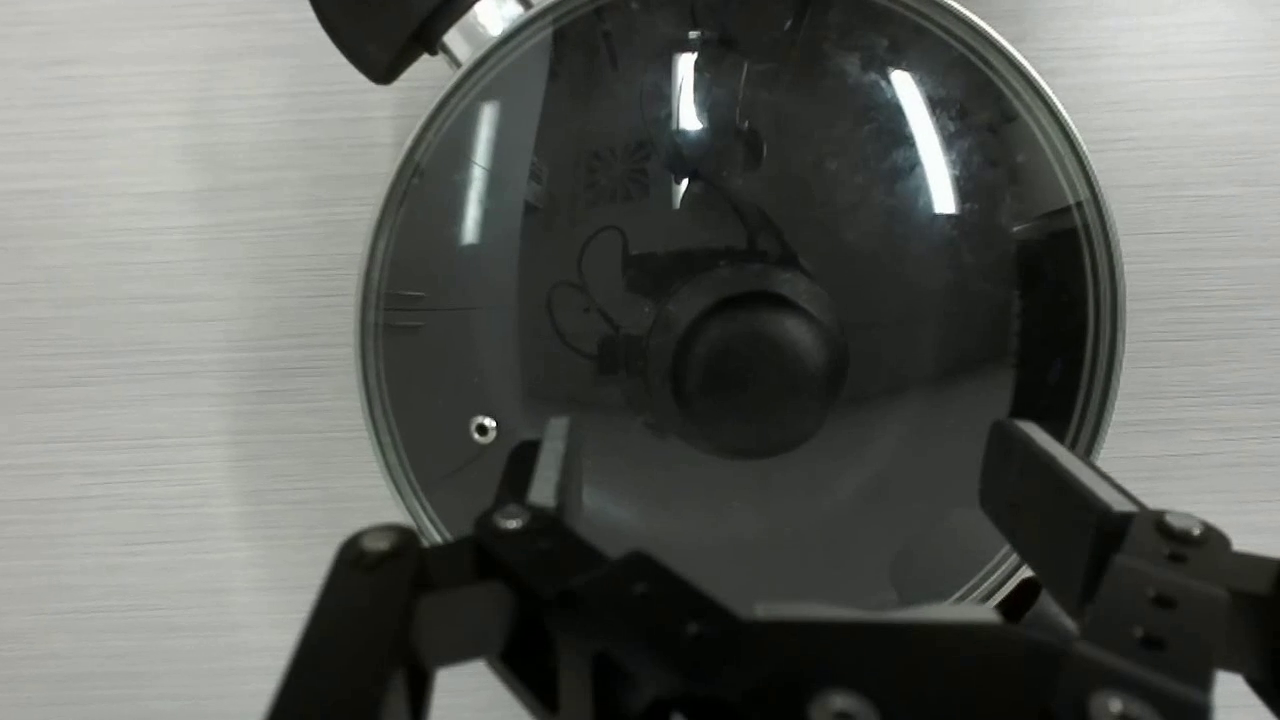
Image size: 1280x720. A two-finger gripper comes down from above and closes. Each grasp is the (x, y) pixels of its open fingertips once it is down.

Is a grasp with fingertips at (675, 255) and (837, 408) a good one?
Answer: Yes

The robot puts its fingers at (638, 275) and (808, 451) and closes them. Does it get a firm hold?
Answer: Yes

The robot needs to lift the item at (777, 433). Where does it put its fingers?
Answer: [[617, 385], [868, 307]]

